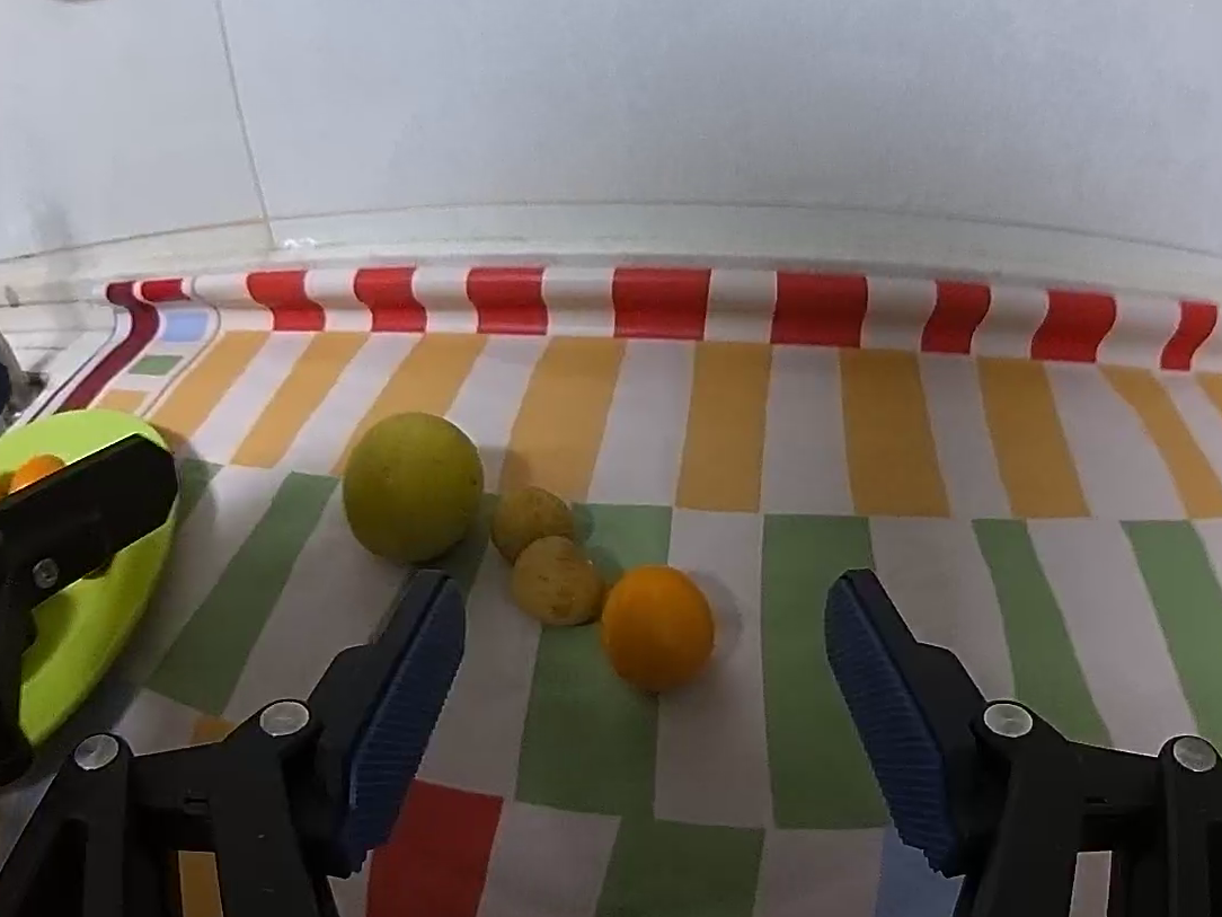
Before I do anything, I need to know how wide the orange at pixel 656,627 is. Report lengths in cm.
3.1 cm
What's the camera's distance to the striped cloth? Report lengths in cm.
14.3 cm
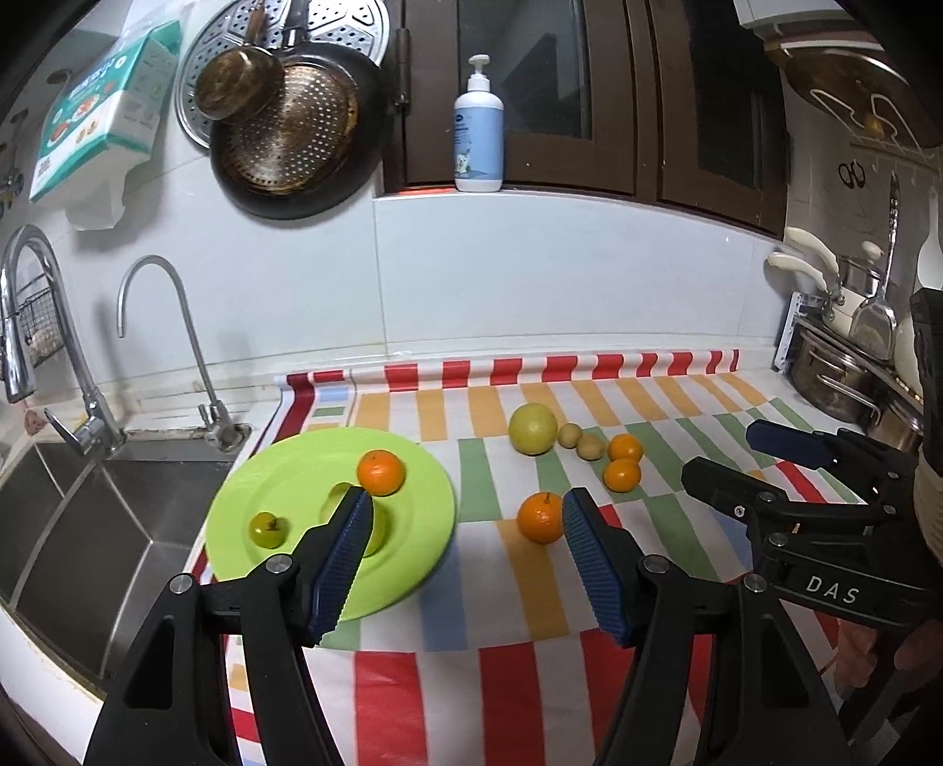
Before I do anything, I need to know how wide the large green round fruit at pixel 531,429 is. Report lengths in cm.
4.7 cm
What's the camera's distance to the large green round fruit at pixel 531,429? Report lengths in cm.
34.0 cm
